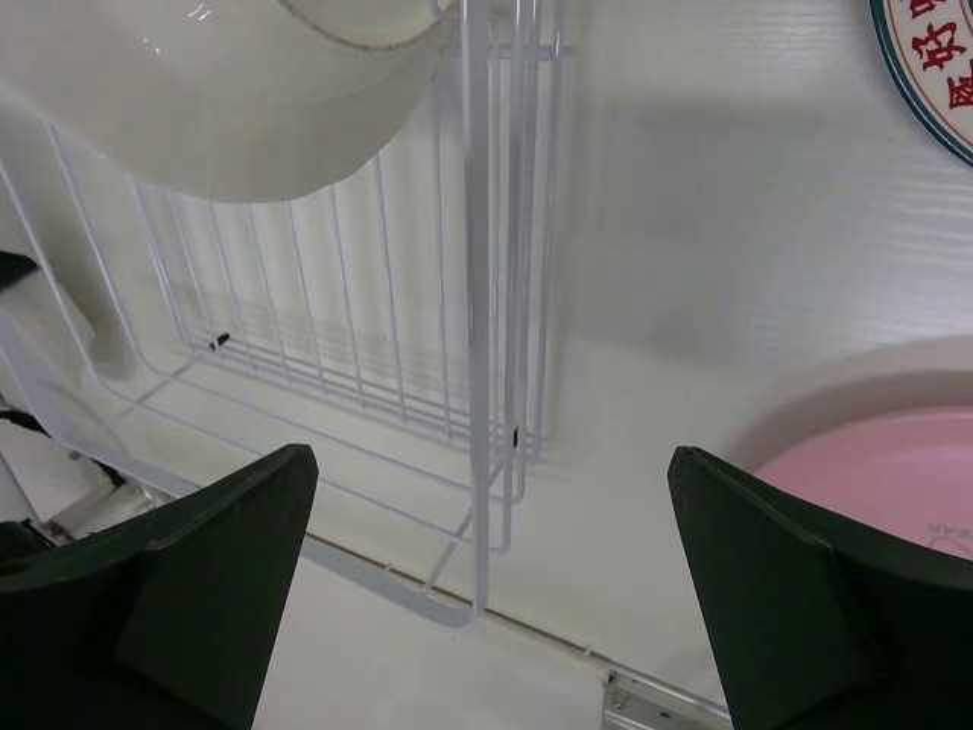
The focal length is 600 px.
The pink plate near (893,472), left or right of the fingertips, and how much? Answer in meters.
right: 0.165 meters
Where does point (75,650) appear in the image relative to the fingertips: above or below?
below
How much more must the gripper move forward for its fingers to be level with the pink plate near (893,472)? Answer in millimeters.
45 millimeters
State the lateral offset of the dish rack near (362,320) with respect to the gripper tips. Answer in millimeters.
left: 74 millimeters
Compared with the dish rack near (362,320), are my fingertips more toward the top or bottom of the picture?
bottom
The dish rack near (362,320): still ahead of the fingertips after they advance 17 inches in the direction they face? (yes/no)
no
